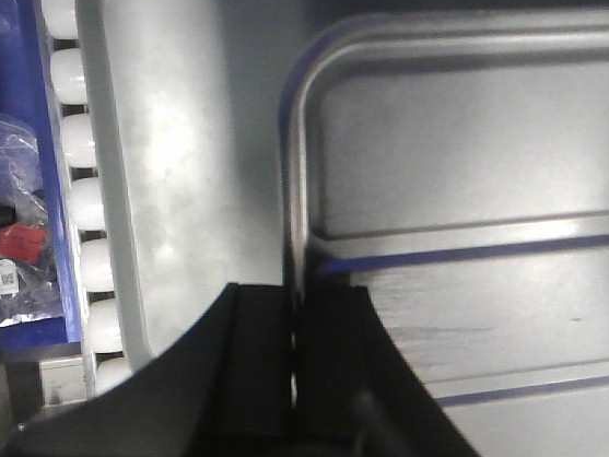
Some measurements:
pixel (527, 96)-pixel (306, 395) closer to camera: Pixel (306, 395)
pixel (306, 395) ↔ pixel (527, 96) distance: 3.2 in
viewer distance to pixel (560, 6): 10.6 in
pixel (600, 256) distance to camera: 5.4 in
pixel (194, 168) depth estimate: 11.4 in
